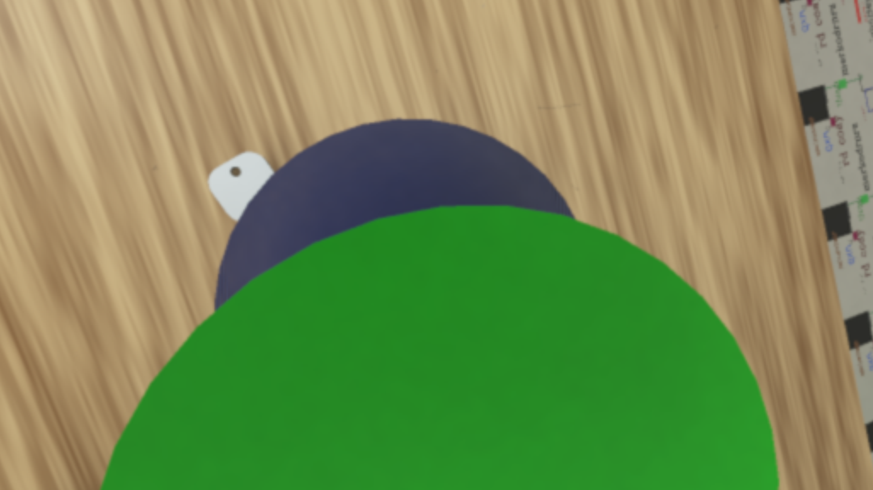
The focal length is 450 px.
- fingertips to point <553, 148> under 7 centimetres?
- nope
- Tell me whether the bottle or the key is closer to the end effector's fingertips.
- the key
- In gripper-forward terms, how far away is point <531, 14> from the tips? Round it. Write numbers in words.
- eleven centimetres
